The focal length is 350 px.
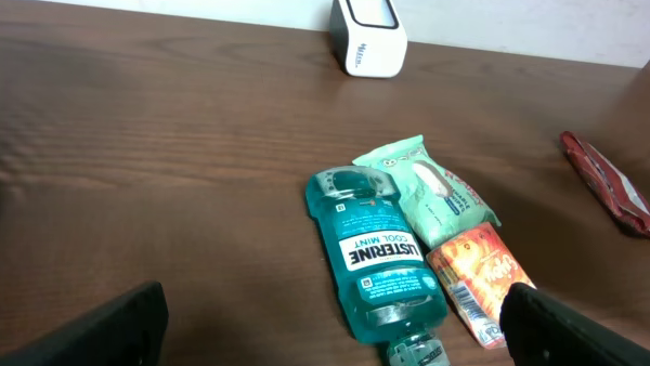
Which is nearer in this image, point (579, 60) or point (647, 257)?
point (647, 257)

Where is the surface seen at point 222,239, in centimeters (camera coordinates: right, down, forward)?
(-7.5, 4.2, 26.0)

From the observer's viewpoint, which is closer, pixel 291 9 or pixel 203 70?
pixel 203 70

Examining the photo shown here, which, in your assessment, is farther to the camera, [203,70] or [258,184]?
[203,70]

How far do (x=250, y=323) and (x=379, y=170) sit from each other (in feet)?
0.55

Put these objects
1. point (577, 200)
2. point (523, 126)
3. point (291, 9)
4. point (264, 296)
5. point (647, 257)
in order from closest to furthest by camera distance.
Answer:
point (264, 296), point (647, 257), point (577, 200), point (523, 126), point (291, 9)

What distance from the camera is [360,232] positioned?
244 millimetres

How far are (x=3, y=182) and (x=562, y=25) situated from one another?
0.89 metres

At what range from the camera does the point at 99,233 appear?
244 mm

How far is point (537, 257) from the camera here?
31.1 cm

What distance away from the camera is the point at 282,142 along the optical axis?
354 mm

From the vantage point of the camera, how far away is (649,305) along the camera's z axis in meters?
0.29

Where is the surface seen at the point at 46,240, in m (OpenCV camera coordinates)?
(-0.183, 0.038, 0.232)

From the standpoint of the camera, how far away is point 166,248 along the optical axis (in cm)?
24.6

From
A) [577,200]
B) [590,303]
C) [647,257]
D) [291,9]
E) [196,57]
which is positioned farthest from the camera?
[291,9]

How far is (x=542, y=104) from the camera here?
0.55 metres

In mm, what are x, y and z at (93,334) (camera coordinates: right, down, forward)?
(-48, 31, 73)

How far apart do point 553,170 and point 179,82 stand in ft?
1.48

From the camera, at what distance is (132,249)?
0.24m

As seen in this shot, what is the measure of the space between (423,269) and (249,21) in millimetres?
480

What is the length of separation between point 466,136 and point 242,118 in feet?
0.89

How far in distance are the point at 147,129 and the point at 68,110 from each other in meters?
0.07

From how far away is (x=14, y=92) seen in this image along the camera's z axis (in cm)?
32.8
